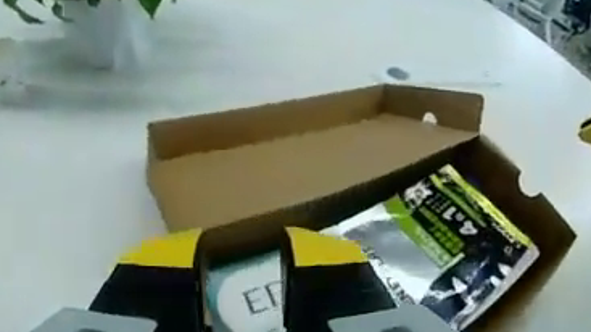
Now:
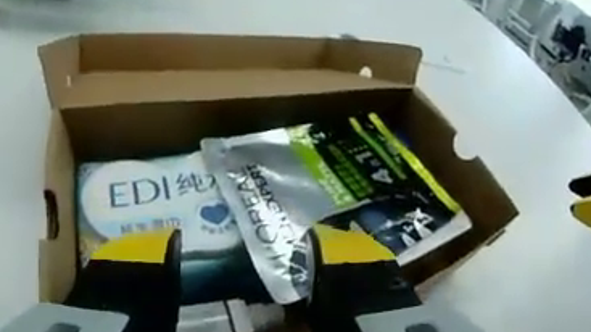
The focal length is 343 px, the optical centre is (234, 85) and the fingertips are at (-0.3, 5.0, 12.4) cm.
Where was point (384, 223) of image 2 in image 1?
[475, 271]
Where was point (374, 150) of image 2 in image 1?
[456, 204]
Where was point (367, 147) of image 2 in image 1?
[451, 202]
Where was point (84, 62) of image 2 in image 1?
[162, 148]
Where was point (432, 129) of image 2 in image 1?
[499, 171]
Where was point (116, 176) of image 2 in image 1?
[247, 282]
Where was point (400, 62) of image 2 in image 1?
[464, 109]
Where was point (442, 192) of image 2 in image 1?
[514, 229]
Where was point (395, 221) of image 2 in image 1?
[484, 267]
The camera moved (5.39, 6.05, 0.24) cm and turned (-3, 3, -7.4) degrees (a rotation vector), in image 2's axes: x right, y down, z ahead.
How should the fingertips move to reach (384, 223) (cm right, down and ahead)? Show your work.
Same point in image 1: (475, 271)
Lens distortion: too large to triangulate
Estimated depth ~ 18.6 cm
Right of the camera ~ 9.3 cm
Down from the camera ~ 8.5 cm
From the fingertips = (right, down, depth) - fingertips = (9.3, 8.5, 18.6) - (-0.3, 5.0, 12.4) = (9.6, 3.5, 6.2) cm
If I closed now, would that point be between the fingertips? no
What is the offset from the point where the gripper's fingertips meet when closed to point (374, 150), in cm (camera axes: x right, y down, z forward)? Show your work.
Same point in image 1: (456, 204)
Lens distortion: too large to triangulate
Estimated depth ~ 24.4 cm
Right of the camera ~ 10.8 cm
Down from the camera ~ 5.0 cm
From the fingertips = (right, down, depth) - fingertips = (10.8, 5.0, 24.4) - (-0.3, 5.0, 12.4) = (11.1, 0.0, 12.0) cm
If I closed now, would that point be between the fingertips? no
